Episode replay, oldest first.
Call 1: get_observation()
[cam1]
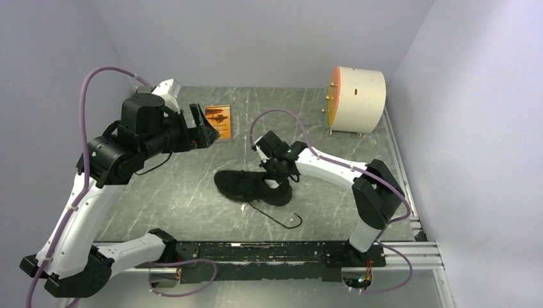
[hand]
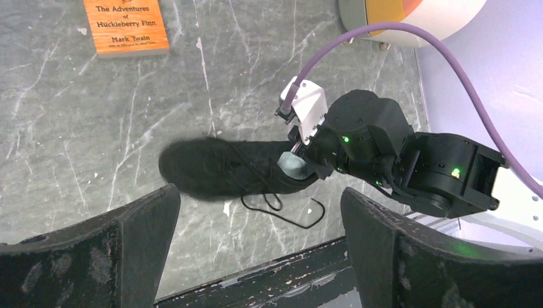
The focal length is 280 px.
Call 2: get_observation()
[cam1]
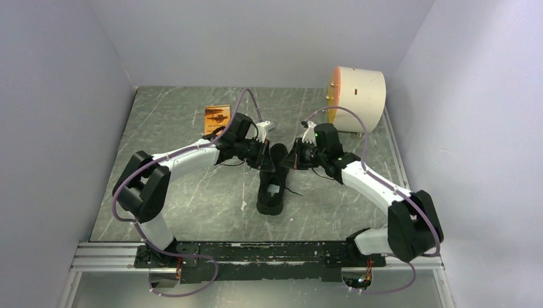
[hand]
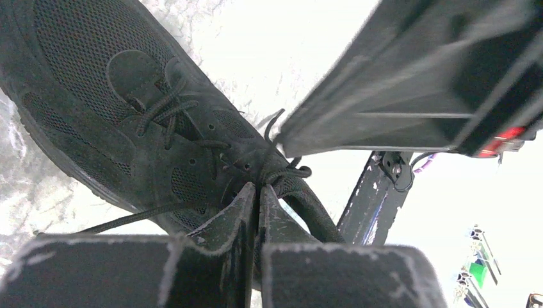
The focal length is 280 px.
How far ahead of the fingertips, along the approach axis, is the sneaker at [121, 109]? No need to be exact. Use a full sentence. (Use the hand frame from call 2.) Counting only the direction the gripper points, the sneaker at [121, 109] is ahead of the jaw tips by 2 cm.
